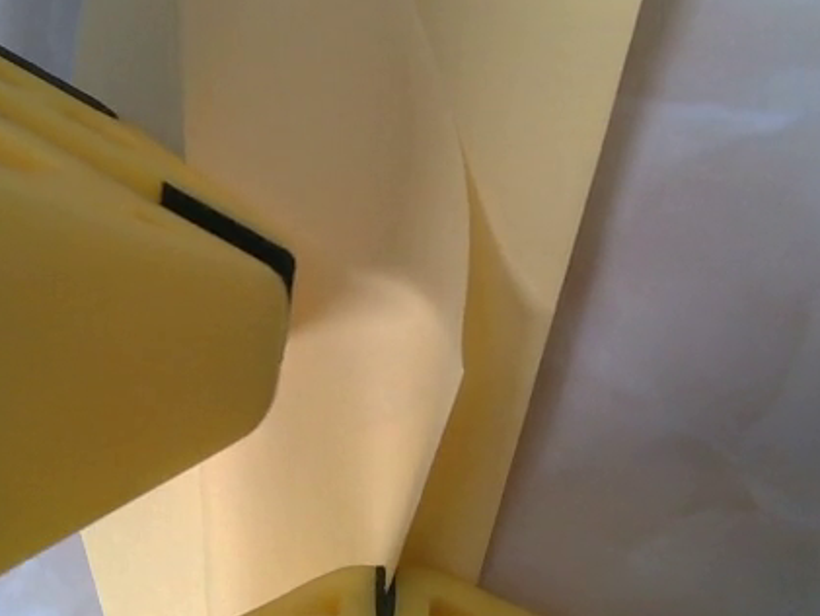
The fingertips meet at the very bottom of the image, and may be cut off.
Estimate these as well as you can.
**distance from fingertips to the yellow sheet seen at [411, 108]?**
0.060 metres

